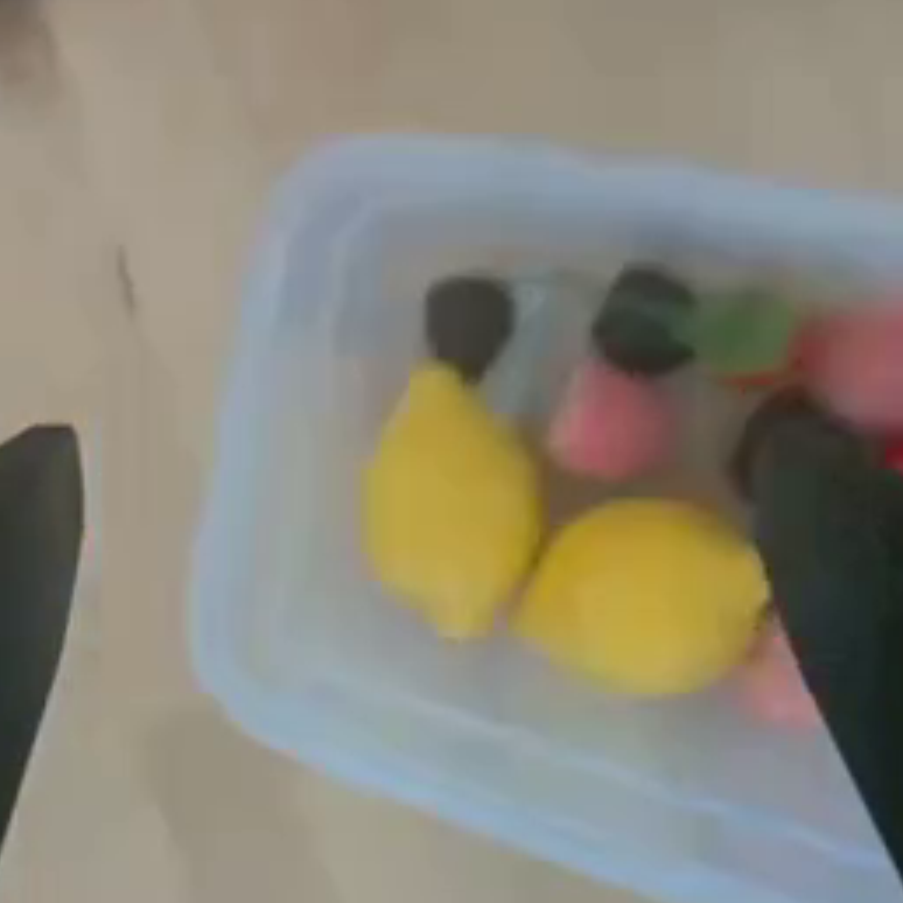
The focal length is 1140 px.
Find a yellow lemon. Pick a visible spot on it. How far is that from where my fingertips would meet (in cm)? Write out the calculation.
Where the fingertips would meet: at (439, 510), depth ≈ 10.9 cm
Yellow lemon: at (649, 593), depth ≈ 22.4 cm
Forward = object depth − fingertip depth = 22.4 − 10.9 = 11.5 cm
Right of the fingertips ≈ 5.3 cm
Down from the fingertips ≈ 3.6 cm
Total distance = √(forward² + right² + down²) = √(11.5² + 5.3² + 3.6²) = 13.2 cm
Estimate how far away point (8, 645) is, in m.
0.084
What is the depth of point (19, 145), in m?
0.335
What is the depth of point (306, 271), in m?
0.297
